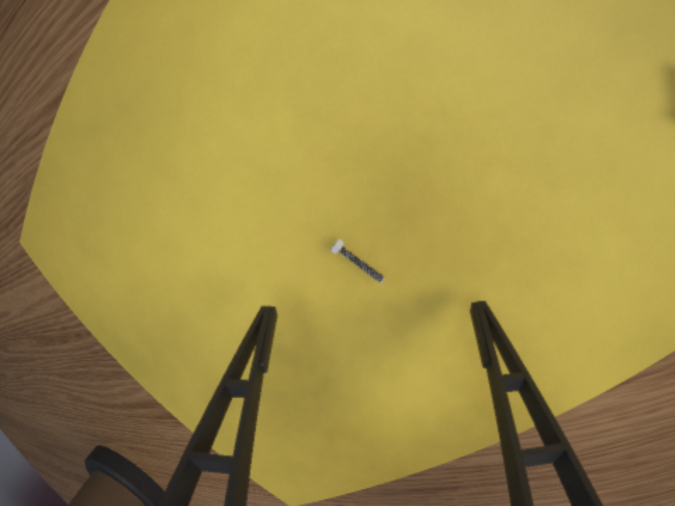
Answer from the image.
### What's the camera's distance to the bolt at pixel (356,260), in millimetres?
135

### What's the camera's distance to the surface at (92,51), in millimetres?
133

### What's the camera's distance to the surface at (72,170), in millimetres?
163

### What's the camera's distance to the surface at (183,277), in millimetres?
168

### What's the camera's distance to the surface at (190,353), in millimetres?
189

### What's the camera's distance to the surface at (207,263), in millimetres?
160

